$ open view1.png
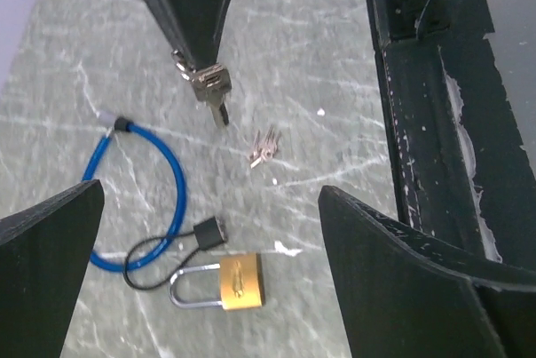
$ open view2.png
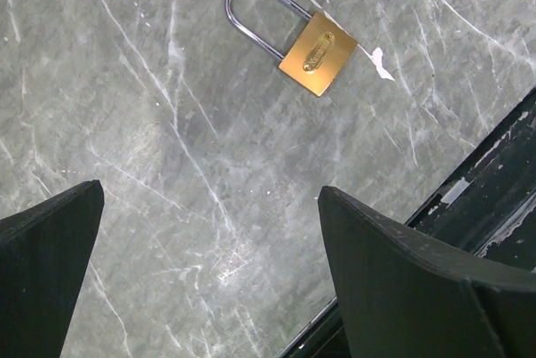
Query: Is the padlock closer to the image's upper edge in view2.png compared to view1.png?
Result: Yes
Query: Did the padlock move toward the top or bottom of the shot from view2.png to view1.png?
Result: Bottom
